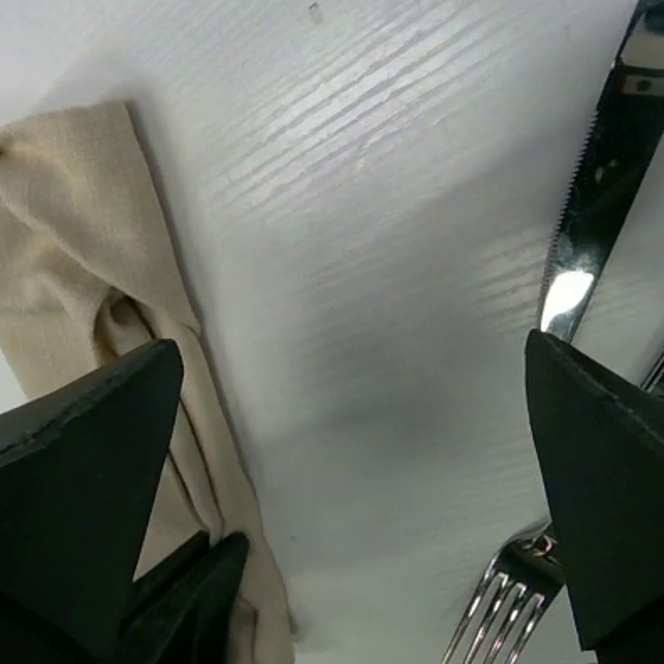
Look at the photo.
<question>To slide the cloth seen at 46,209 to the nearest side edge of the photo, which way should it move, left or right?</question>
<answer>left</answer>
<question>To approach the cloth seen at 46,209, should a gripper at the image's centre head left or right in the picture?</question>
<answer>left</answer>
